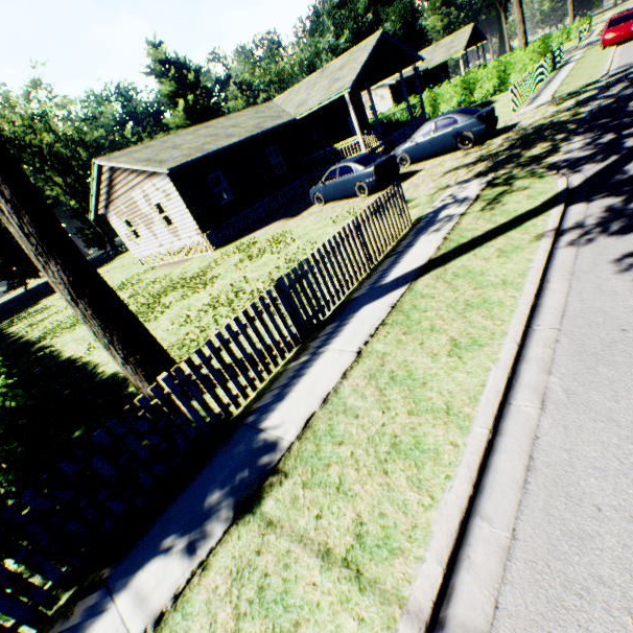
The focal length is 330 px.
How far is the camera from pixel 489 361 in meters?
3.98

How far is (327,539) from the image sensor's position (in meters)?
3.00

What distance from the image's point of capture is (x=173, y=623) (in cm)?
294

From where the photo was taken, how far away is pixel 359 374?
188 inches

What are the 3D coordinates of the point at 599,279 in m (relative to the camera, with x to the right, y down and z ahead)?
(3.93, -0.51, 4.58)

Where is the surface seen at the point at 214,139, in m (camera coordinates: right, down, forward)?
(-5.82, -10.15, 19.56)

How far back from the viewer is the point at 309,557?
9.64 feet

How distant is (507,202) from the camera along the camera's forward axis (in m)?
7.86

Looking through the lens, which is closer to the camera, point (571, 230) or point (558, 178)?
point (571, 230)

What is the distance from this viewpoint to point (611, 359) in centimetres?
347

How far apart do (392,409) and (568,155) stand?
9.58 metres

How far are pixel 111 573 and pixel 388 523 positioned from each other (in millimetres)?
3153

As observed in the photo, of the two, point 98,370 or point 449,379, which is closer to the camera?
point 449,379

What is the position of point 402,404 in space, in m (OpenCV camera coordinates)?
(1.04, 1.07, 3.98)

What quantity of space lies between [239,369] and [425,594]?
12.3 ft

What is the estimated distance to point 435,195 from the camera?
1074 cm

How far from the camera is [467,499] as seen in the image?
111 inches

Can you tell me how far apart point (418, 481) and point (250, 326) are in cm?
341

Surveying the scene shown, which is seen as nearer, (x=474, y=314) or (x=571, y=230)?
(x=474, y=314)

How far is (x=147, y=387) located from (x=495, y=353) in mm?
5614

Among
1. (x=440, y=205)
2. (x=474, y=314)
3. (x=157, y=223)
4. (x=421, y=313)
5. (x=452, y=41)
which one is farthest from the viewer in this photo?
(x=452, y=41)

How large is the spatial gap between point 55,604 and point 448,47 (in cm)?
5763

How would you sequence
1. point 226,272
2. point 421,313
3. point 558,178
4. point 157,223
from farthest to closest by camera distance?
point 157,223 → point 226,272 → point 558,178 → point 421,313
